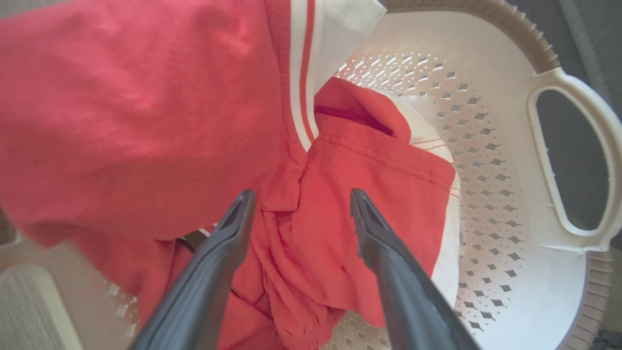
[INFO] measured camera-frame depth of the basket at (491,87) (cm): 15.7
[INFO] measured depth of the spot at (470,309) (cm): 18.6
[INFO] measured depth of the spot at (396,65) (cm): 16.6
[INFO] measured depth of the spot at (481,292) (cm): 19.0
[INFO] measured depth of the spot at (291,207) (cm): 15.9
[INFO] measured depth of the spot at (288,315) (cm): 17.1
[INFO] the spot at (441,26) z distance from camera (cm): 13.1
